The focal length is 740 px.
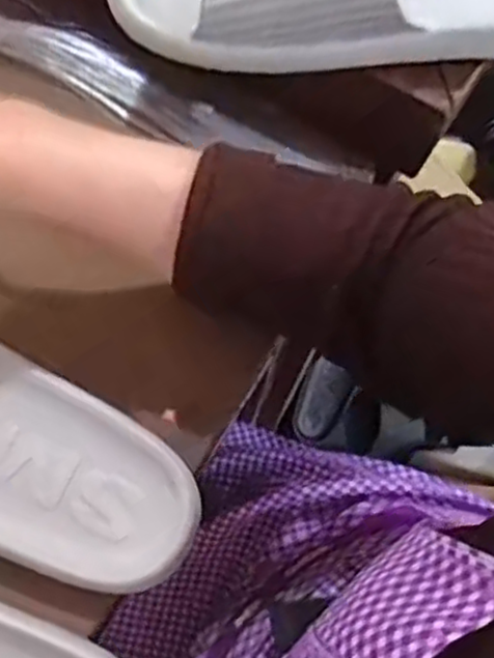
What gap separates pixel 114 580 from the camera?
1.144ft

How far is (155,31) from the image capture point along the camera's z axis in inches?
15.60

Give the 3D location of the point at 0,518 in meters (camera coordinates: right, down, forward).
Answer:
(-0.125, 0.097, 0.359)

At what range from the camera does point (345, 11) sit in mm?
374

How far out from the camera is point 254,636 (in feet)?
1.453

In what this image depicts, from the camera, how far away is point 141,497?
1.199 ft

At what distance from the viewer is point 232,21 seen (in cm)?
38.1

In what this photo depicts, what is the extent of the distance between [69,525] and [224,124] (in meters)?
0.257

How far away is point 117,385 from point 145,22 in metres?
0.188

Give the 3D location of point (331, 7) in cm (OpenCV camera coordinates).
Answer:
(3.8, -14.8, 37.3)

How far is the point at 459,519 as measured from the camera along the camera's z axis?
0.495 meters

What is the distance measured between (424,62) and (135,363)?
0.217m

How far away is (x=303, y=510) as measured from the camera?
0.556 meters

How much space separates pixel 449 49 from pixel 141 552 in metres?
0.299

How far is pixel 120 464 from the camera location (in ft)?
1.221

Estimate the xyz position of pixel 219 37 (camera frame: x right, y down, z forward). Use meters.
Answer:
(-0.015, -0.142, 0.388)
